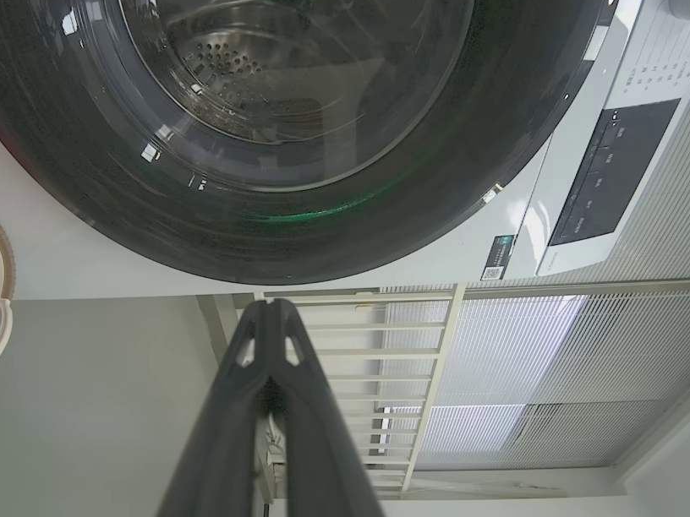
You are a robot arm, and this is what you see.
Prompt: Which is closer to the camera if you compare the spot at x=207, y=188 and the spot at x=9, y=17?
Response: the spot at x=9, y=17

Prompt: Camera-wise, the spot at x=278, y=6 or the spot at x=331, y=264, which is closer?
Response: the spot at x=278, y=6

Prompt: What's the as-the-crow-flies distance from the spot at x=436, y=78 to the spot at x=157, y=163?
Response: 23.8 centimeters

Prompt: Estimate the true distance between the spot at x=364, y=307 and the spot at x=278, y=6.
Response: 148.9 centimeters

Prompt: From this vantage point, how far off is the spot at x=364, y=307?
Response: 173.6 centimeters

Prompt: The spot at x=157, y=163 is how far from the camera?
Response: 34.2 centimeters

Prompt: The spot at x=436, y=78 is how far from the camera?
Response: 32.3 centimeters

